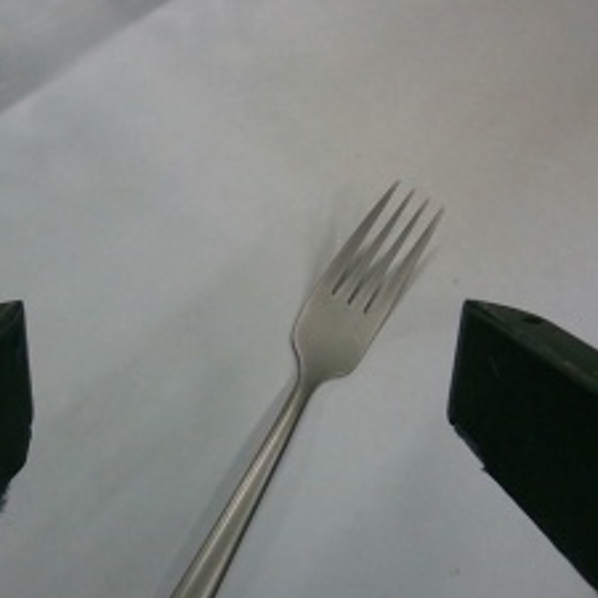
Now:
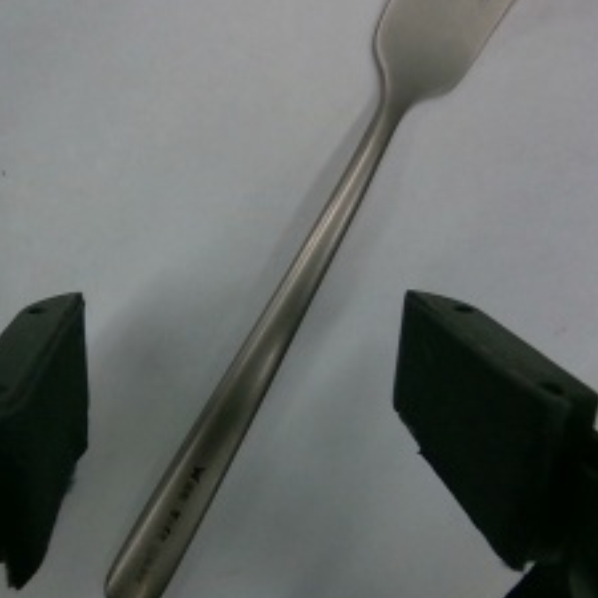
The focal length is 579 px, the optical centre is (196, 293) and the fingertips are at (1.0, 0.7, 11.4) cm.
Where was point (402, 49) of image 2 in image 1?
[313, 342]
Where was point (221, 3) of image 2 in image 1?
[183, 304]
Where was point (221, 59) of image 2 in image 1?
[181, 342]
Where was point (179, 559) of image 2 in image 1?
out of view
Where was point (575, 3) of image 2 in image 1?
[431, 320]
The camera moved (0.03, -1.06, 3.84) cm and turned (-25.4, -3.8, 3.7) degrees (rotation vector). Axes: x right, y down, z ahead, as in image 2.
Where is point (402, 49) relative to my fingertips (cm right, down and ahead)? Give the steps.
In image 1: (313, 342)
Lens distortion: small
Corrected for the turn = (313, 342) rotated by (25.4, 3.8, -3.7) degrees = (358, 64)
Parallax in x = 358 - 402 = -44 px
Pixels from centre = 358 - 196 = 162 px
Depth = (focal length × move right - pixels from centre × move ahead) / parallax = (579 × 0.03 - 162 × 3.84) / (-44) = (17.37 - 622.08) / (-44) = -604.71 / (-44) = 13.7 cm
Right of the camera = (x - centre x) × depth / focal length = (402 - 196) × 13.7 / 579 = 4.9 cm
Down from the camera = (y - centre y) × depth / focal length = (49 - 293) × 13.7 / 579 = -5.8 cm
From the fingertips = (right, down, depth) - fingertips = (4.9, -5.8, 13.7) - (1.0, 0.7, 11.4) = (3.9, -6.5, 2.3) cm
Between the fingers? no
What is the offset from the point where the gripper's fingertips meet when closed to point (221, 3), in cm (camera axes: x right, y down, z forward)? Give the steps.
In image 1: (183, 304)
Lens distortion: small, but the parallax is too slight for a reliable depth
Estimated depth ≈ 12.7 cm
Right of the camera = (x - centre x) × depth / focal length = (221 - 196) × 12.7 / 579 = 0.5 cm
Down from the camera = (y - centre y) × depth / focal length = (3 - 293) × 12.7 / 579 = -6.4 cm
From the fingertips = (right, down, depth) - fingertips = (0.5, -6.4, 12.7) - (1.0, 0.7, 11.4) = (-0.5, -7.1, 1.3) cm
Between the fingers? no
